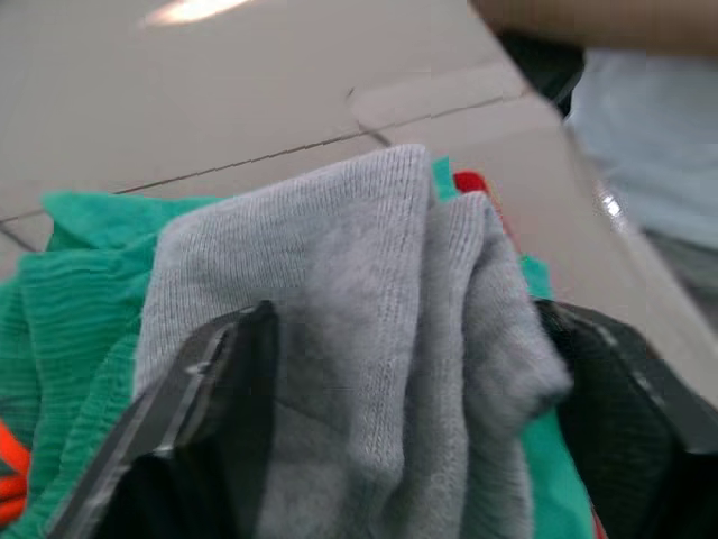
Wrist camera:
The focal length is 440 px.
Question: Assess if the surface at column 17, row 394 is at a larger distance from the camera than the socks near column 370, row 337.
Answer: yes

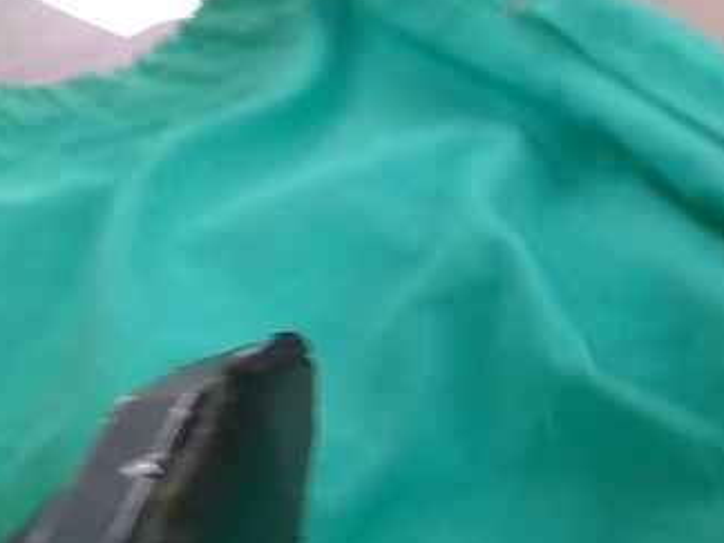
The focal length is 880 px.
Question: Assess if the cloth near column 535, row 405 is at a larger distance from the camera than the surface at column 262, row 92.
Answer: no

